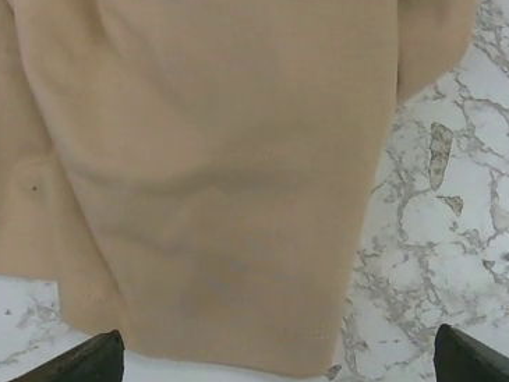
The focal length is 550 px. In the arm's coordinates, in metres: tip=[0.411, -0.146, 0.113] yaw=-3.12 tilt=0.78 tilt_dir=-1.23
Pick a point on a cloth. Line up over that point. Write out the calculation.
Cloth: pixel (137, 121)
Where the gripper would land: (338, 289)
Offset right in the picture ≈ -0.085 m
Offset up in the picture ≈ 0.071 m
Picture right, in the arm's axes = (cos(yaw), sin(yaw)) = (cos(-3.12), sin(-3.12)) = (-1.000, -0.022)
Picture up, in the arm's axes = (-sin(yaw), cos(yaw)) = (0.022, -1.000)
Move = offset right * picture right + offset up * picture up = -0.085 * (-1.000, -0.022) + 0.071 * (0.022, -1.000) = (0.087, -0.069) m
Goal = tip + move = (0.411, -0.146) + (0.087, -0.069) = (0.498, -0.215) m
Length of the move = sqrt(0.087^2 + (-0.069)^2) = 0.111 m
Lined up to begin with (within 0.02 m)? 0.111 >= 0.02, so no
